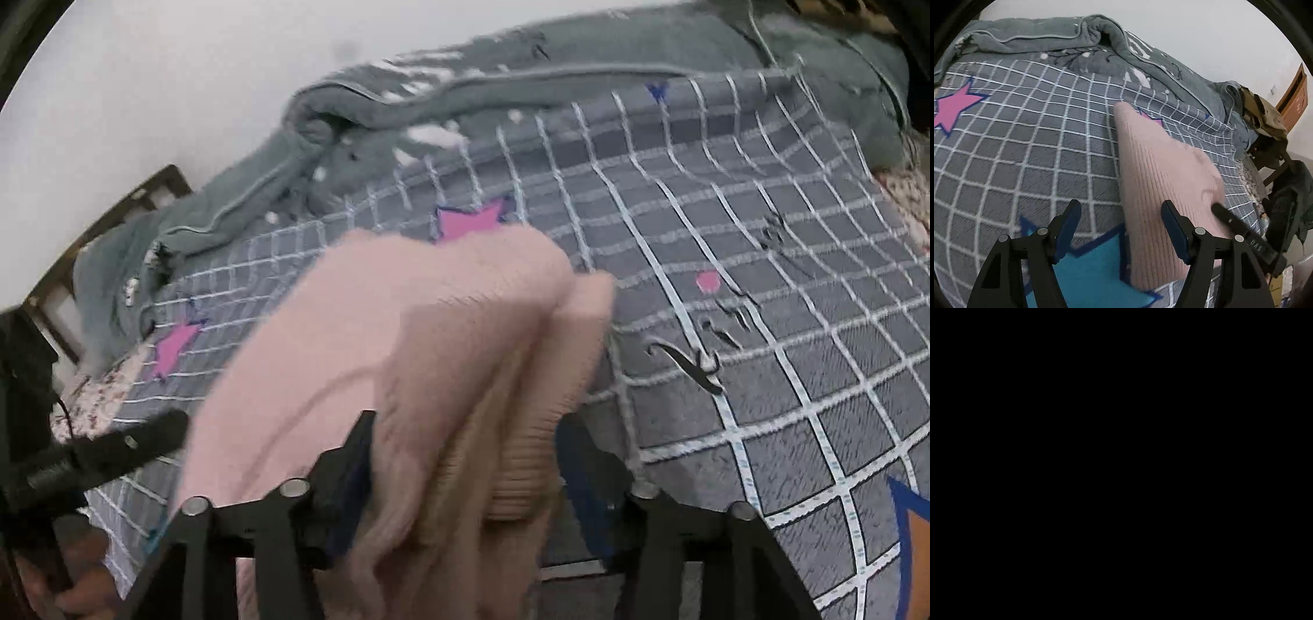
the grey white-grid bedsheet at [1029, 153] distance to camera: 6.4 inches.
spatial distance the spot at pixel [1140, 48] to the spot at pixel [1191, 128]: 13.6 inches.
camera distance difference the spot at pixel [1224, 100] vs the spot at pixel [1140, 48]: 4.2 inches.
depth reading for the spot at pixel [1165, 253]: 4.1 inches.
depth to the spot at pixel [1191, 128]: 17.9 inches.
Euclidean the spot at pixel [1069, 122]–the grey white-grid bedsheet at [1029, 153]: 3.6 inches.
